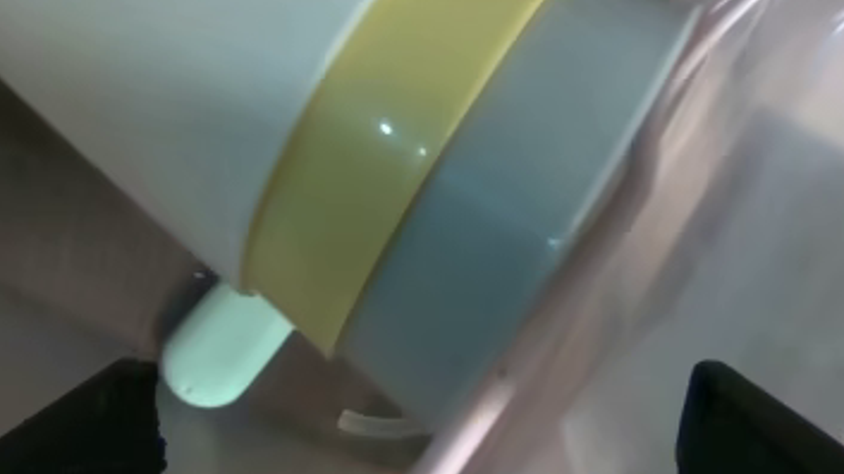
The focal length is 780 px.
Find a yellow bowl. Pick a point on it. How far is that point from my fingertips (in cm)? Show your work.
Where the fingertips would meet: pixel (398, 403), depth ≈ 9.5 cm
Yellow bowl: pixel (426, 46), depth ≈ 9.8 cm
Forward = object depth - fingertip depth = 9.8 - 9.5 = 0.3 cm
Right of the fingertips ≈ 0.3 cm
Down from the fingertips ≈ -4.4 cm
Straight-line distance = √(forward² + right² + down²) = √(0.3² + 0.3² + (-4.4)²) = 4.4 cm
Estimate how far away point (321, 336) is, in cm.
11.1
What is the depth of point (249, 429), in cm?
20.3
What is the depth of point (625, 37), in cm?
9.9
